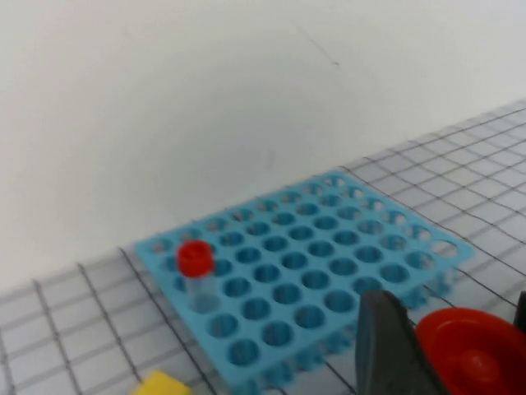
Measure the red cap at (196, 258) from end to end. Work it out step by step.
Physical size ≈ 2.9 cm
Edge pixels: (178, 263), (212, 254)
Size in the image = √((212 − 178)² + (263 − 254)²) = 35 px
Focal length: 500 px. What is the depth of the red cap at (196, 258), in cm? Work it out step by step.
Distance from the camera = focal length × physical size ÷ size in the image = 500 × 2.9 ÷ 35 = 41.4 cm
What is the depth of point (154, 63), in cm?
52.0
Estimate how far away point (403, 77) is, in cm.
73.0
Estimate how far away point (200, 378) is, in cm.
45.0
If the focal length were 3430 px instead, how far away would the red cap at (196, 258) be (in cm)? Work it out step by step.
Distance from the camera = focal length × physical size ÷ size in the image = 3430 × 2.9 ÷ 35 = 284.2 cm
